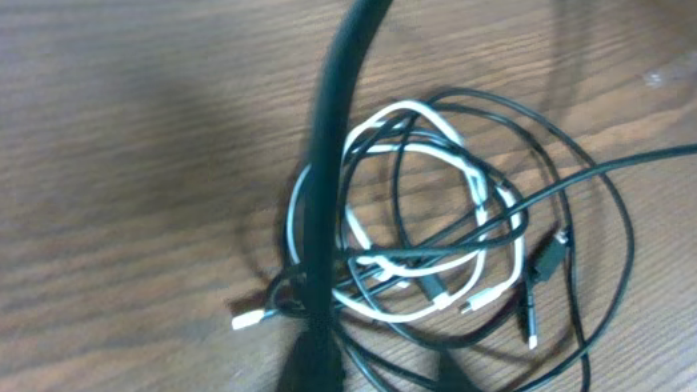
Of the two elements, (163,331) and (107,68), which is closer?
(163,331)

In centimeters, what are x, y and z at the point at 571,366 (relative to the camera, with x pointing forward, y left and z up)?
(24.5, -13.3, -10.1)

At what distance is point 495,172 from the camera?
0.279m

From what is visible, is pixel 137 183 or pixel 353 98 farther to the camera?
pixel 353 98

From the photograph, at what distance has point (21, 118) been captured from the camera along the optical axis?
0.774 feet

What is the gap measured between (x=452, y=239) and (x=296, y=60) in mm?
148

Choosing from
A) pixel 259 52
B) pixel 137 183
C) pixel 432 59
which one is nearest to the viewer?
pixel 137 183

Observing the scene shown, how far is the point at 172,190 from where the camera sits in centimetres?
24.0

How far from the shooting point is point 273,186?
0.825 feet

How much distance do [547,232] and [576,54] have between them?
6.01 inches

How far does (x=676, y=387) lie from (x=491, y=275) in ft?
0.491

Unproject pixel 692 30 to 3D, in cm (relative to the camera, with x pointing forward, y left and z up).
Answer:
(36.7, -30.9, 15.0)

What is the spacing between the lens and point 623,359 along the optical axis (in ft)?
0.862

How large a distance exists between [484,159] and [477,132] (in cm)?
2.0

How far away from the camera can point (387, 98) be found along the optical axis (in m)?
0.283

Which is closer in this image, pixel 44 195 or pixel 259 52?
pixel 44 195

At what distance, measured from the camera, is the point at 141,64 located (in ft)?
0.843

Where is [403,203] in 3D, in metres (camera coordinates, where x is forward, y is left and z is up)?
(0.264, -0.034, -0.005)

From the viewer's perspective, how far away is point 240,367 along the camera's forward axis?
22.0 cm

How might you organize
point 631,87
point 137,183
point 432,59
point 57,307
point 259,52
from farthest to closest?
point 631,87, point 432,59, point 259,52, point 137,183, point 57,307

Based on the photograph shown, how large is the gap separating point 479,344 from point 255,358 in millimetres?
127

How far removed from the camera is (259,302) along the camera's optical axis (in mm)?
231

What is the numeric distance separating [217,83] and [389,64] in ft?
0.362
